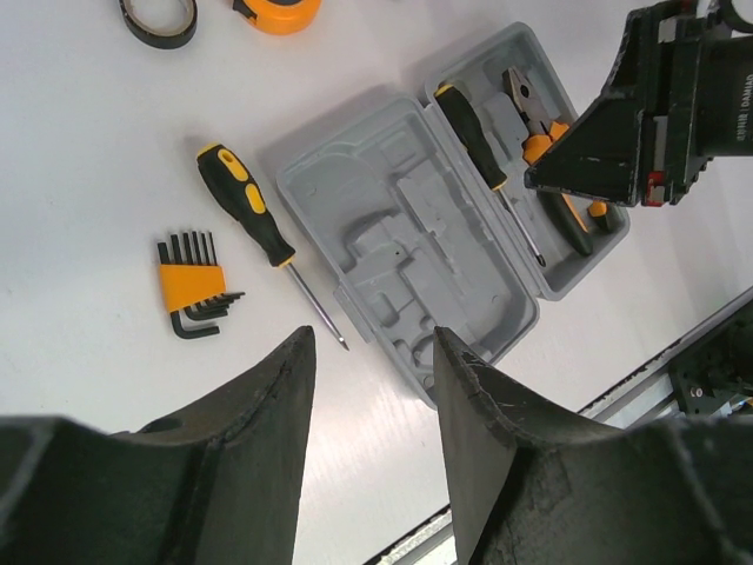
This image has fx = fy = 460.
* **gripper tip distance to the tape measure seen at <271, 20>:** 24cm
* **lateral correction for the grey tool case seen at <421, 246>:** right by 3cm
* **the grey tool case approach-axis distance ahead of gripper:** 15cm
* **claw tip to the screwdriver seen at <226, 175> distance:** 17cm
